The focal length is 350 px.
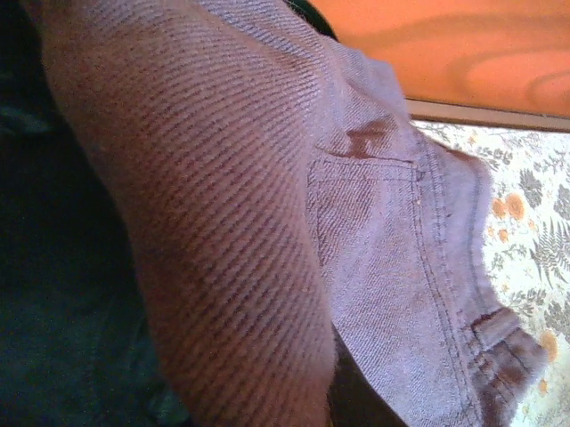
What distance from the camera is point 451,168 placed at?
233 millimetres

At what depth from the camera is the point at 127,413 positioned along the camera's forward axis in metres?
0.198

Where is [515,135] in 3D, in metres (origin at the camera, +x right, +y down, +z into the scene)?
(0.354, -0.119, 0.530)

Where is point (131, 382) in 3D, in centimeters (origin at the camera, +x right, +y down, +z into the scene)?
(-9.0, 10.0, 20.2)

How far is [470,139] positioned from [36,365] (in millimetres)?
522

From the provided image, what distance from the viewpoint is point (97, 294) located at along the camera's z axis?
0.652ft

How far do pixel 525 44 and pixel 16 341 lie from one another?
0.504 metres

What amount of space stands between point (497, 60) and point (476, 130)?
116 mm

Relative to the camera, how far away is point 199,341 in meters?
0.061

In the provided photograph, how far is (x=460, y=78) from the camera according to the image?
428 millimetres

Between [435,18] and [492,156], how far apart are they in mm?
266

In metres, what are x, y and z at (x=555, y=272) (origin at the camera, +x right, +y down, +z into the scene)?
(0.399, 0.089, 0.508)

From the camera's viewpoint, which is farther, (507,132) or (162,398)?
(507,132)

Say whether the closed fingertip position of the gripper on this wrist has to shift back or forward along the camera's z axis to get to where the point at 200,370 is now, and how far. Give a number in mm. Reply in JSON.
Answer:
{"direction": "back", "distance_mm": 36}

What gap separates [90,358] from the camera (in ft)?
0.630

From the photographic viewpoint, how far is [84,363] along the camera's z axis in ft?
0.623

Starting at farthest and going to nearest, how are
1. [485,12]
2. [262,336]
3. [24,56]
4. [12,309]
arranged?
[485,12] > [24,56] > [12,309] > [262,336]

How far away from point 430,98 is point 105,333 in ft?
1.512

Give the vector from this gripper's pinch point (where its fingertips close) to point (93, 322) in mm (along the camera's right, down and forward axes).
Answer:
(-111, 30, 100)

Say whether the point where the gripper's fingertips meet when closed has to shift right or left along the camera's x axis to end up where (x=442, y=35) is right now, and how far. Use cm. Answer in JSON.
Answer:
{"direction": "right", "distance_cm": 15.1}

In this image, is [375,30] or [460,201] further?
[375,30]

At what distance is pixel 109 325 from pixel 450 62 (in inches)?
16.31

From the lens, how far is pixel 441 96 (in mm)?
468

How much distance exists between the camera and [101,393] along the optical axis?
192mm

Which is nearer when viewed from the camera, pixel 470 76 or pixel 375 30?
pixel 375 30

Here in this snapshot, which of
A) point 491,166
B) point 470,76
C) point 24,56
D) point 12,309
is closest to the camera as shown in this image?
point 12,309

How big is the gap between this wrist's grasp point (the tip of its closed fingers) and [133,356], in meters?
0.152
